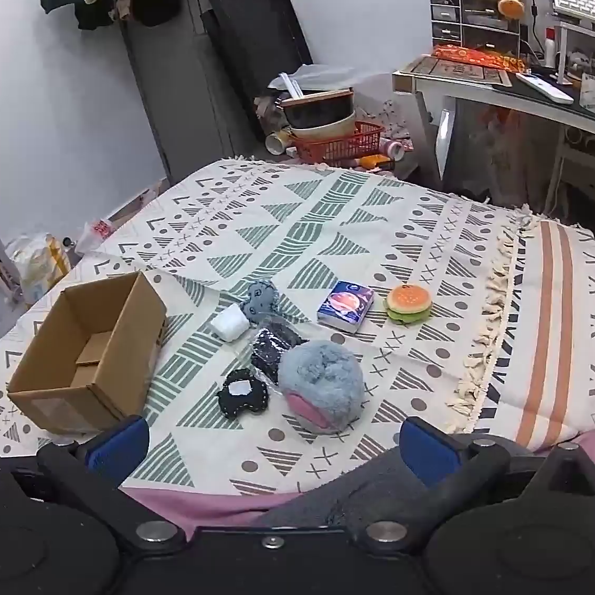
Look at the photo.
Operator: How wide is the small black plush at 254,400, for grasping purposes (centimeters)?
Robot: 5.5 cm
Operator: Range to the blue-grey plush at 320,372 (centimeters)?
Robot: 37.5 cm
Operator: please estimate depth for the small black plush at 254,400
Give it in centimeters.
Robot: 41.6 cm
